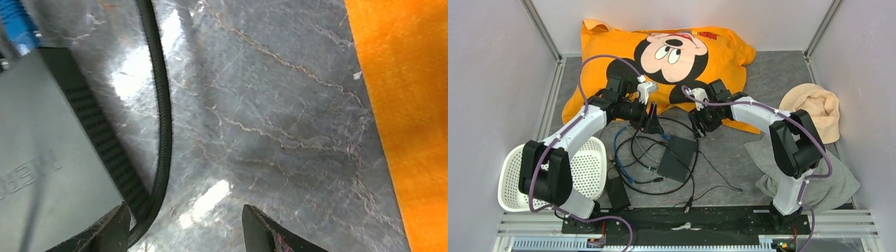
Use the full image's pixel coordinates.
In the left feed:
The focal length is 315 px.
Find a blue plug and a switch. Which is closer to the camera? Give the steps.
Blue plug: at (14, 16), depth ≈ 15.4 cm
Switch: at (6, 168), depth ≈ 17.9 cm
Comparison: 15.4 < 17.9
Closer: blue plug
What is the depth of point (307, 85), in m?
0.144
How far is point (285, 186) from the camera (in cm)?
16.4
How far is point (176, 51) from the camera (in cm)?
15.5
